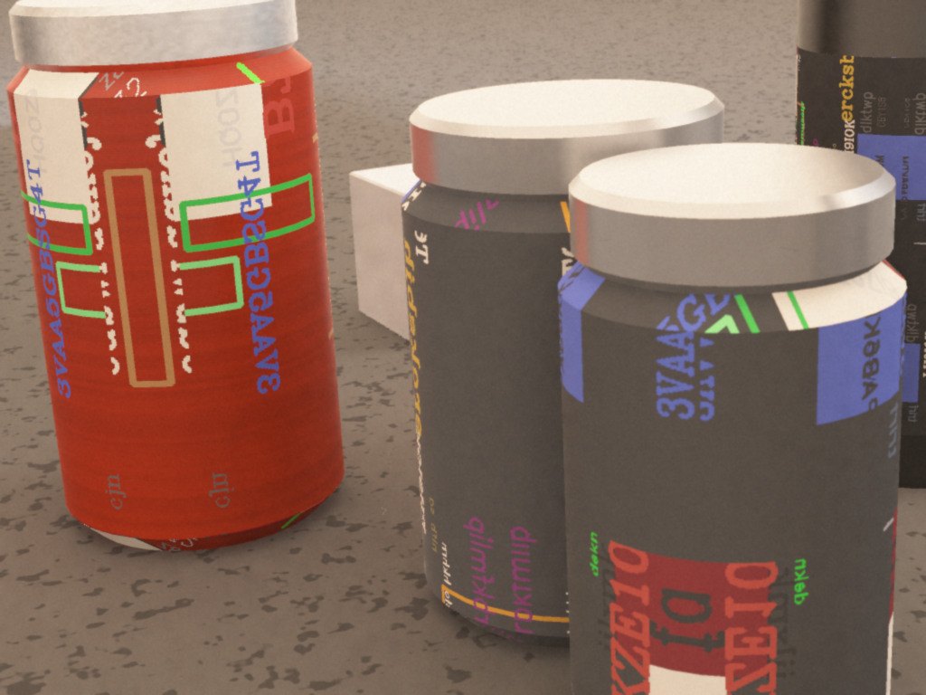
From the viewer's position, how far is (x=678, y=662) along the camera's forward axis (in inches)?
10.16

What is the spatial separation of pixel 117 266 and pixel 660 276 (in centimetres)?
16.0

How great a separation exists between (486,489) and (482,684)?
4.1cm

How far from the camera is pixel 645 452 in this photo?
0.249 m

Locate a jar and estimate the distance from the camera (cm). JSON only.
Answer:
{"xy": [732, 422], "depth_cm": 24.2}

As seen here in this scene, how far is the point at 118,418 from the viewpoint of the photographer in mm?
367

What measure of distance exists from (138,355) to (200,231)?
3.4 cm

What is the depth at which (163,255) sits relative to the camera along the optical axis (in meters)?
0.352

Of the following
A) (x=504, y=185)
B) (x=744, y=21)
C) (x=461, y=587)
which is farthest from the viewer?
(x=744, y=21)

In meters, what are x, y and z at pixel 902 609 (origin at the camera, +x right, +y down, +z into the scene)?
(0.098, 0.058, 0.334)

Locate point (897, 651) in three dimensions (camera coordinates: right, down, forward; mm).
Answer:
(92, 64, 317)

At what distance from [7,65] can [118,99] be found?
1.208 metres

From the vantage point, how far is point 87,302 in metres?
0.360

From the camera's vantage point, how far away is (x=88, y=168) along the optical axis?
348 millimetres

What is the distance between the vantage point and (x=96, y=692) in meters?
0.317

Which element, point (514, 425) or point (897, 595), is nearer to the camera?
point (514, 425)

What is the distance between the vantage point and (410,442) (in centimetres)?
44.6

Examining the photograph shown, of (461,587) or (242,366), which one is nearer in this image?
(461,587)
